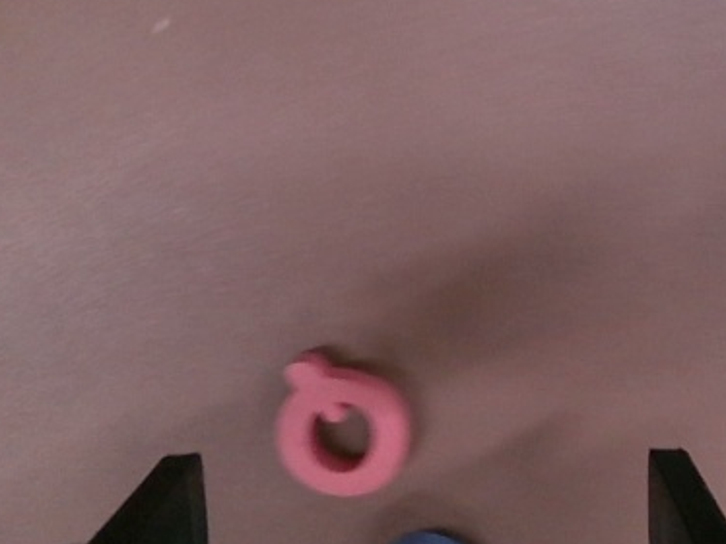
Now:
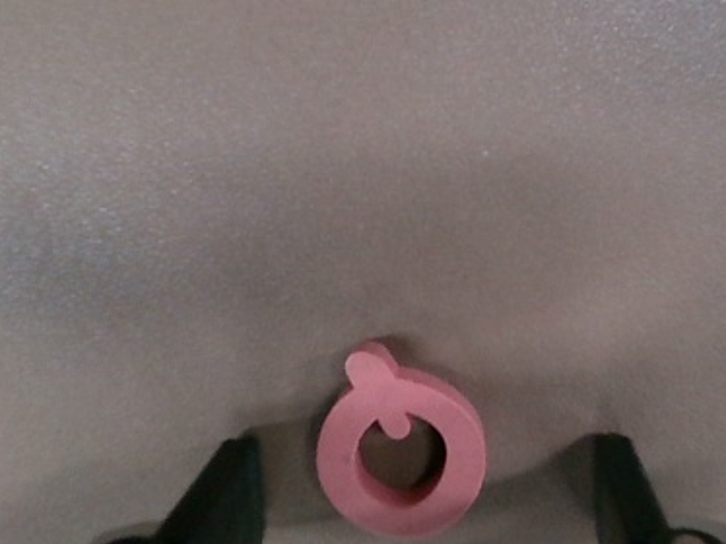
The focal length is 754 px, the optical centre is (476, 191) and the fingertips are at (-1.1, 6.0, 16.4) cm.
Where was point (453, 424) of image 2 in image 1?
[380, 406]
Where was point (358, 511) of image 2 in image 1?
[318, 480]
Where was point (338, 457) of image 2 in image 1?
[296, 442]
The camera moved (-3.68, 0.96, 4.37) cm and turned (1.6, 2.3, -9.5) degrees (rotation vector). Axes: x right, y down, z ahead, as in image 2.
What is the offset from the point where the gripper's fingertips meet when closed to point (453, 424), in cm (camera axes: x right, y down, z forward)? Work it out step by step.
Same point in image 1: (380, 406)
Lens distortion: small
Corrected for the turn = (380, 406) rotated by (-1.6, -2.3, 9.5) degrees = (312, 409)
Disparity in x = 312 - 453 = -141 px
Pixels from centre = 312 - 476 = -164 px
Depth = (focal length · move right - pixels from centre · move ahead) / disparity = (754 · (-3.68) - (-164) · 4.37) / (-141) = (-2774.72 - (-716.68)) / (-141) = -2058.04 / (-141) = 14.6 cm
Right of the camera = (x - centre x) · depth / focal length = (453 - 476) · 14.6 / 754 = -0.4 cm
Down from the camera = (y - centre y) · depth / focal length = (424 - 191) · 14.6 / 754 = 4.5 cm
From the fingertips = (right, down, depth) - fingertips = (-0.4, 4.5, 14.6) - (-1.1, 6.0, 16.4) = (0.7, -1.5, -1.8) cm
Between the fingers? maybe
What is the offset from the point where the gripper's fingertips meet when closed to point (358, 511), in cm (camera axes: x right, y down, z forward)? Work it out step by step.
Same point in image 1: (318, 480)
Lens distortion: small
Corrected for the turn = (318, 480) rotated by (-1.6, -2.3, 9.5) degrees = (236, 474)
Disparity in x = 236 - 358 = -122 px
Pixels from centre = 236 - 476 = -240 px
Depth = (focal length · move right - pixels from centre · move ahead) / disparity = (754 · (-3.68) - (-240) · 4.37) / (-122) = (-2774.72 - (-1048.8)) / (-122) = -1725.92 / (-122) = 14.1 cm
Right of the camera = (x - centre x) · depth / focal length = (358 - 476) · 14.1 / 754 = -2.2 cm
Down from the camera = (y - centre y) · depth / focal length = (511 - 191) · 14.1 / 754 = 6.0 cm
From the fingertips = (right, down, depth) - fingertips = (-2.2, 6.0, 14.1) - (-1.1, 6.0, 16.4) = (-1.1, 0.0, -2.3) cm
Between the fingers? yes
